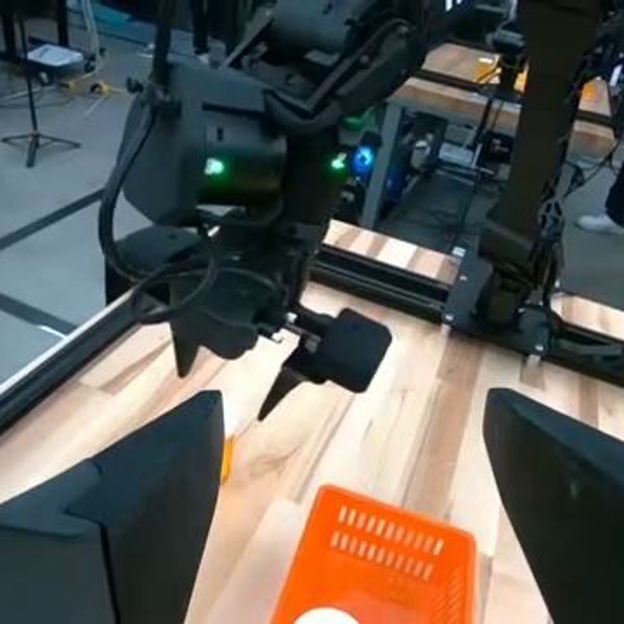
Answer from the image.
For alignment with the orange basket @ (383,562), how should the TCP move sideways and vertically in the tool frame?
4.4 centimetres to the right, then 25.4 centimetres down
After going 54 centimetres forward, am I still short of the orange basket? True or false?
False
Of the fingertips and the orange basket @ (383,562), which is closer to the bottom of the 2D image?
The orange basket @ (383,562)
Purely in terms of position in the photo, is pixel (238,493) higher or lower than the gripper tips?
Lower
